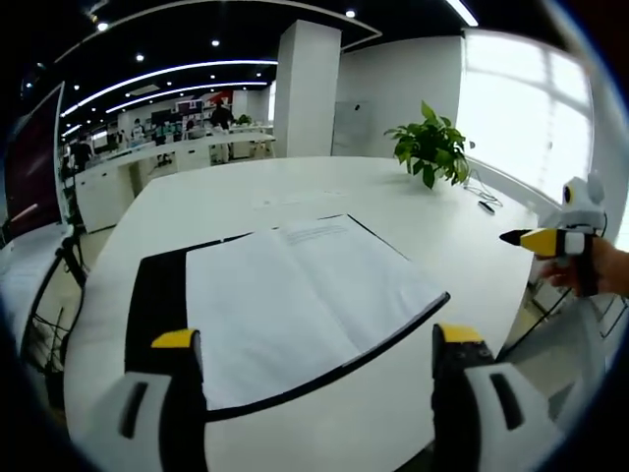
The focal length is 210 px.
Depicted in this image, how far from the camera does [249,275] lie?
0.31m

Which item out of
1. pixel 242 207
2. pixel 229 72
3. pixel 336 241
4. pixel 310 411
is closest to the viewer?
pixel 310 411

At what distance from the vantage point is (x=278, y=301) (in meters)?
0.27

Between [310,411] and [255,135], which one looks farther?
[255,135]

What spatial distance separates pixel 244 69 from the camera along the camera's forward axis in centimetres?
446.0

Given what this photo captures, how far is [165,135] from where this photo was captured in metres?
3.83

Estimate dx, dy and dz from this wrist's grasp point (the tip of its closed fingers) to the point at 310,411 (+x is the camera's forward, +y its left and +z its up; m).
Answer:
(0.035, 0.010, -0.116)

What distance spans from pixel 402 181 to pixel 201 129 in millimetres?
3703

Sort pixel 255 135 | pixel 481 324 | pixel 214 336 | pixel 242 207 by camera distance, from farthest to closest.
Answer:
pixel 255 135 → pixel 242 207 → pixel 481 324 → pixel 214 336

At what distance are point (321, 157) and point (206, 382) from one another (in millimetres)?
1196

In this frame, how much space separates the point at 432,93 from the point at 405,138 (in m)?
2.07

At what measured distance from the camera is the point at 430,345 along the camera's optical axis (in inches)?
8.46

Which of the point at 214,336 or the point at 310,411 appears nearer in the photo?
the point at 310,411

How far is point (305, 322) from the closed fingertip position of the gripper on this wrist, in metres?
0.14

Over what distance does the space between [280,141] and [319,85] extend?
3.381 ft

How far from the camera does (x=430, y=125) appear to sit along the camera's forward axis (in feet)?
2.27

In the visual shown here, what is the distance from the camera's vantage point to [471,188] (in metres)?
1.04

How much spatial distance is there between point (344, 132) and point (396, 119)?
1149 mm

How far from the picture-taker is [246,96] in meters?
5.49

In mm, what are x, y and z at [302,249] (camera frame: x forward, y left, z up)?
(364, 26, -24)

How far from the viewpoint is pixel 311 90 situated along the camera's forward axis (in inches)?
93.50

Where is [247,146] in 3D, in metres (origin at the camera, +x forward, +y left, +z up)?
(4.354, 1.638, 2.112)

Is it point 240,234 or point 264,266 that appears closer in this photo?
point 264,266

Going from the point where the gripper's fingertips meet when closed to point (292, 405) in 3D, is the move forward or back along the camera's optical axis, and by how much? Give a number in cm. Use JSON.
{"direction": "forward", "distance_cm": 3.9}

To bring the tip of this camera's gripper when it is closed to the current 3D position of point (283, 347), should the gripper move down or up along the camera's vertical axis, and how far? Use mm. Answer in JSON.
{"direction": "down", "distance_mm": 69}

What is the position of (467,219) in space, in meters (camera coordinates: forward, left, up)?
(0.584, -0.528, 0.056)

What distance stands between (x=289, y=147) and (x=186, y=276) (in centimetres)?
273.9
